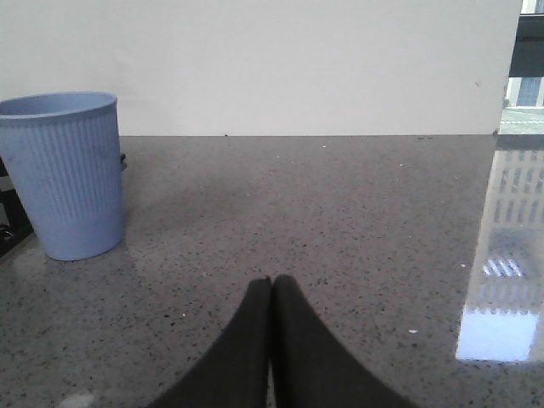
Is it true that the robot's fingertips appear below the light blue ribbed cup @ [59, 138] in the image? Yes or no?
yes
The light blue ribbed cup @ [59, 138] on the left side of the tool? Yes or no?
yes
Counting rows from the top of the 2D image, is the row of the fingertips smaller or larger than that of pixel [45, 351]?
smaller
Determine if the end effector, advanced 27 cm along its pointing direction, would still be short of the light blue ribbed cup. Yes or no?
no
